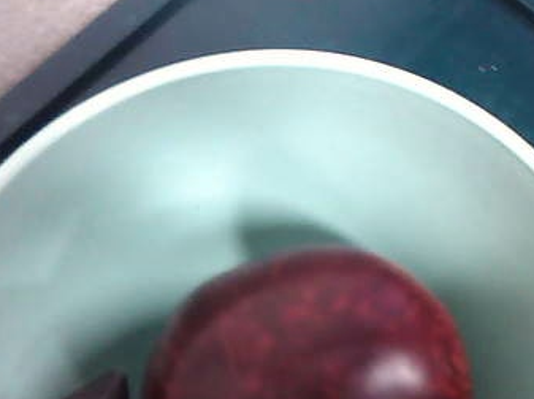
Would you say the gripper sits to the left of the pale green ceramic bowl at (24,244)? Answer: no
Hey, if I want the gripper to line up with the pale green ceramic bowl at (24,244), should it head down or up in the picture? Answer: up
